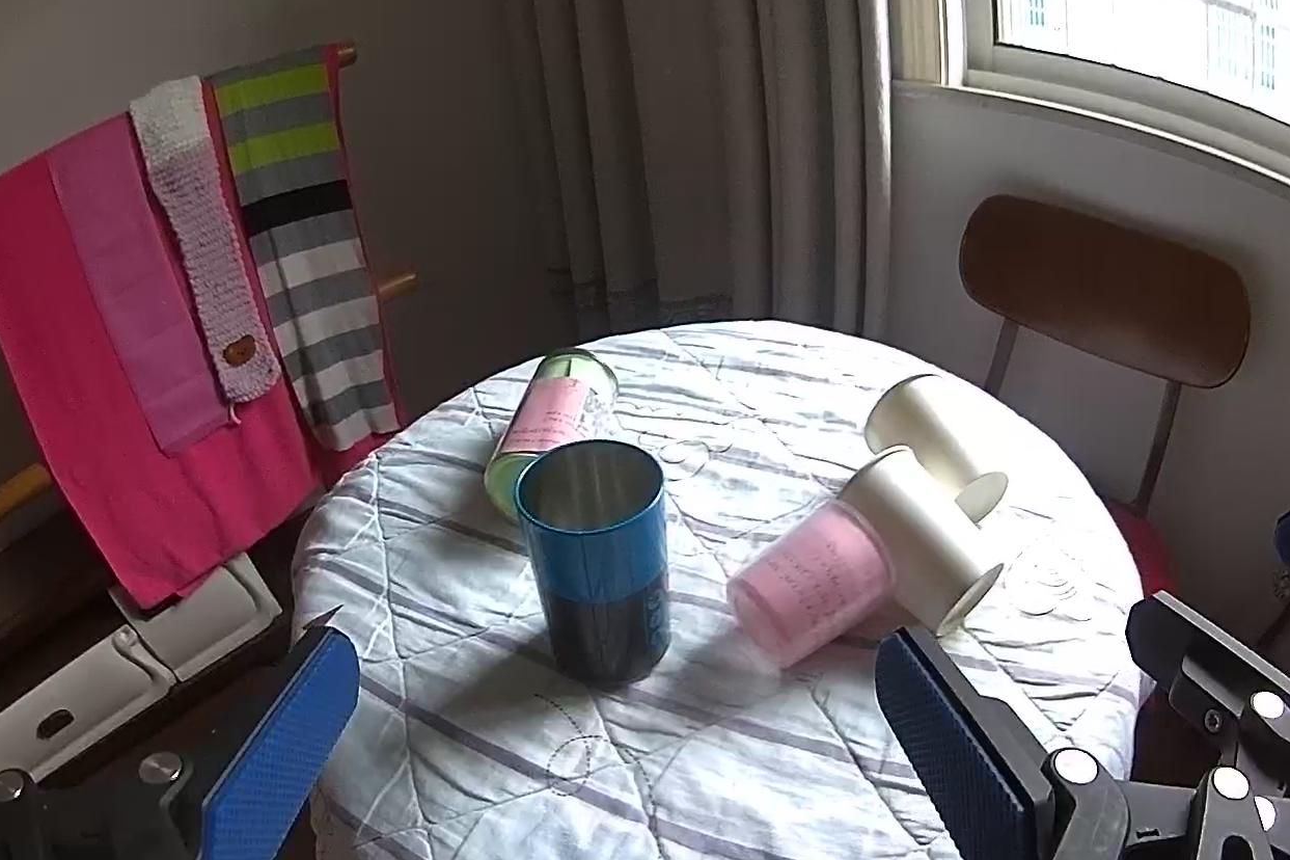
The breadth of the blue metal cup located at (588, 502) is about 5.8 cm.
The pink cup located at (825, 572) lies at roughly 28.4 cm from the camera.
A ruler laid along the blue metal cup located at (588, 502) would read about 12.0 cm.
